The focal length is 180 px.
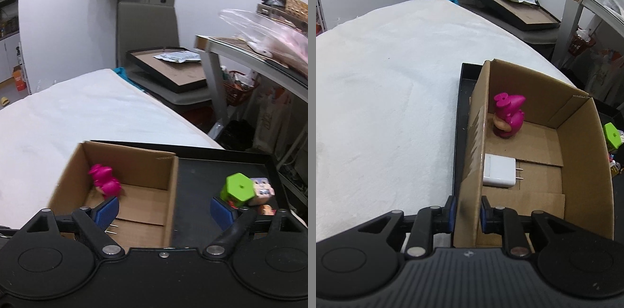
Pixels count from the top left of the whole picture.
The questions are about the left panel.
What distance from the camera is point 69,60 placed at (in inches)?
49.93

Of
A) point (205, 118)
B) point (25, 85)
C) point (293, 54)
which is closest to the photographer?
point (293, 54)

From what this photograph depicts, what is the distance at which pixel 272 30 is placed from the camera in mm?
234

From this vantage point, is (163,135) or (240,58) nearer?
(240,58)

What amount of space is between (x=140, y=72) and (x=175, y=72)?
0.172 m

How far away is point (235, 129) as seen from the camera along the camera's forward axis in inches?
28.60

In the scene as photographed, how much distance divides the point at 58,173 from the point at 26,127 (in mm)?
242

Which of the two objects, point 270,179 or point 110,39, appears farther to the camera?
point 110,39

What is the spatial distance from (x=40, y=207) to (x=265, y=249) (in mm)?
338

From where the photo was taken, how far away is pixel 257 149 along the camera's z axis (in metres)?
0.622

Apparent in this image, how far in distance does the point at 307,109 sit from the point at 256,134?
26.4 centimetres

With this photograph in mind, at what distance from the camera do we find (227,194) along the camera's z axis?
0.267m

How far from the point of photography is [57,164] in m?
0.337

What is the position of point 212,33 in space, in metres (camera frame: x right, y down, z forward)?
(0.289, -0.622, 0.715)

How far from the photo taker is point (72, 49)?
47.98 inches

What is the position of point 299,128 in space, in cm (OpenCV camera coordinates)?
(54.6, -9.9, 49.8)

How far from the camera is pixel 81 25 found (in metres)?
1.127

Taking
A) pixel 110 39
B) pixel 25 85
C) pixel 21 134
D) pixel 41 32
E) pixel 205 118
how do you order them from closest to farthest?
1. pixel 21 134
2. pixel 205 118
3. pixel 41 32
4. pixel 110 39
5. pixel 25 85

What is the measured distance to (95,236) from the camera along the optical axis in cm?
6.5

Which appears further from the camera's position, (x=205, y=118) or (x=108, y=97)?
(x=205, y=118)

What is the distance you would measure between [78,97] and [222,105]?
0.499 metres

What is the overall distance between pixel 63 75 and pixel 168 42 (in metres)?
1.004

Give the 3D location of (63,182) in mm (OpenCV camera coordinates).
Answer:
(-122, 38, 215)
